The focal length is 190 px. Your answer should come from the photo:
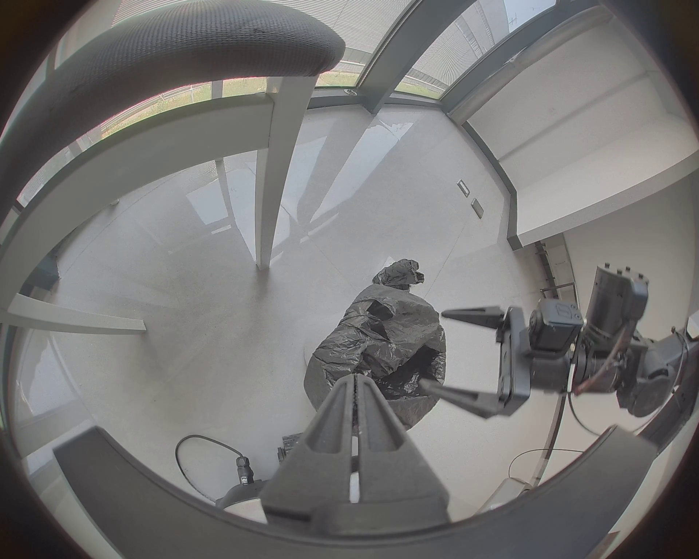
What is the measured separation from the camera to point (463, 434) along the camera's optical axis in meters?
0.594

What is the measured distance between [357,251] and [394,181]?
403 millimetres

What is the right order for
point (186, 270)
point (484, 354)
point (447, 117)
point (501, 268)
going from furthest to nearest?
point (447, 117)
point (501, 268)
point (484, 354)
point (186, 270)

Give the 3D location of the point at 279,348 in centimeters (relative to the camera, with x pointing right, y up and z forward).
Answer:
(-16.4, -15.8, 41.2)

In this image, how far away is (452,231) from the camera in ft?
2.735

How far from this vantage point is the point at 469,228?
0.934 metres

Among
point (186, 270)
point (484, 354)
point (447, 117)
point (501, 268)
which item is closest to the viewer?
point (186, 270)

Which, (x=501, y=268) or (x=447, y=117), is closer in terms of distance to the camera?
(x=501, y=268)

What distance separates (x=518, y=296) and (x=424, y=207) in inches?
42.89

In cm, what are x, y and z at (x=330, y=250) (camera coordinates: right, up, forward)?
(-5.5, 8.5, 52.8)

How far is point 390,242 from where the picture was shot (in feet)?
2.084

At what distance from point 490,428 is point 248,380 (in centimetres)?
117.4

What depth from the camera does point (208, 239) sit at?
385 mm

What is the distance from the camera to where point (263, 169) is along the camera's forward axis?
0.504 feet

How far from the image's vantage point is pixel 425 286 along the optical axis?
2.180 feet

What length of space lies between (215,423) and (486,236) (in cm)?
149.7

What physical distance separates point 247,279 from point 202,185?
0.996 ft

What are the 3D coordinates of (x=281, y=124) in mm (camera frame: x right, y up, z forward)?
(-51, 117, 111)

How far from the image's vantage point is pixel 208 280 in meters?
0.370

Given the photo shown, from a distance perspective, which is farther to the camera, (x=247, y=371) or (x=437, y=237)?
(x=437, y=237)

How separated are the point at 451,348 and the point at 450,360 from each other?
0.048m

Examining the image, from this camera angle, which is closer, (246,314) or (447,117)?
(246,314)

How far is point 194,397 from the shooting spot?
29.7cm
